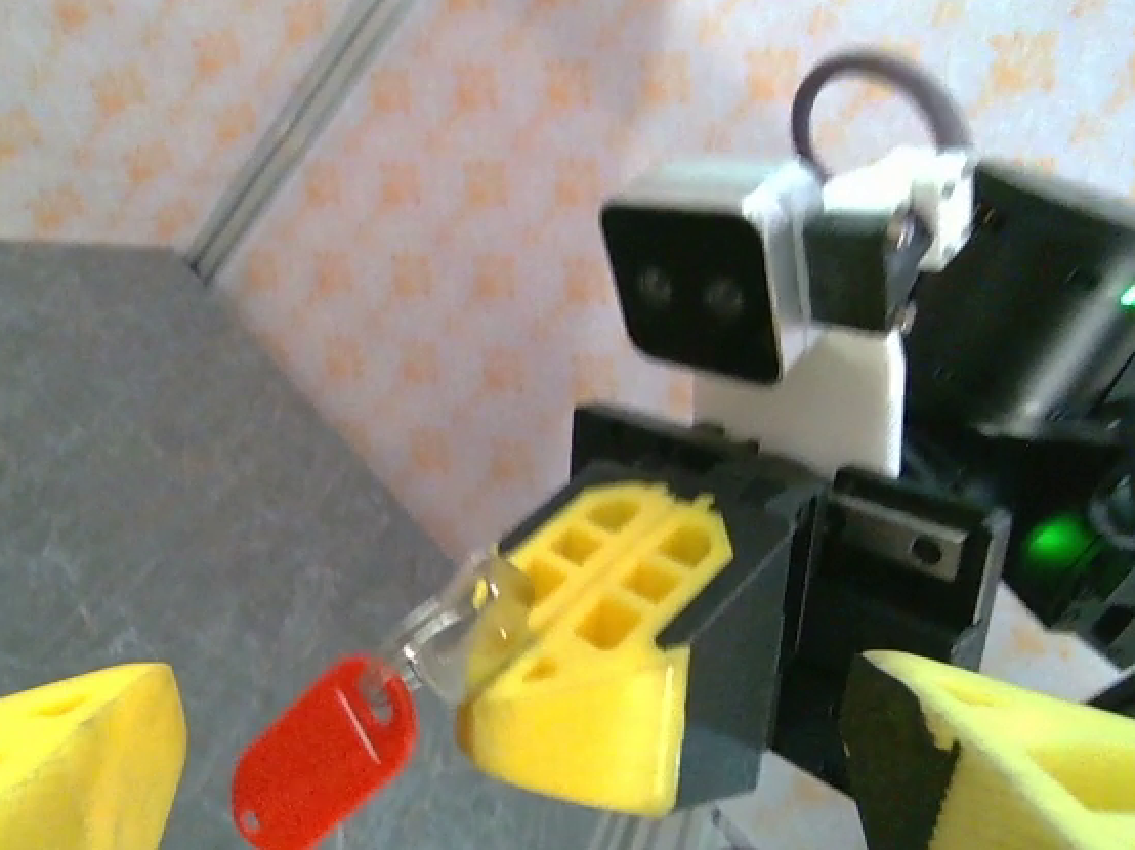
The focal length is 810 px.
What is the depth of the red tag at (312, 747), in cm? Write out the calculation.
Real span ≈ 1.9 cm
Edges: (283, 716), (363, 801)
Span in pixels = sqrt((363 - 283)^2 + (801 - 716)^2) = 117 px
Depth = focal length * real span / span in pixels = 810 * 1.9 / 117 = 13.2 cm
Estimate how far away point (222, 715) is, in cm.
49.9
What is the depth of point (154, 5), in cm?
63.4
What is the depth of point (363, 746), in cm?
12.9
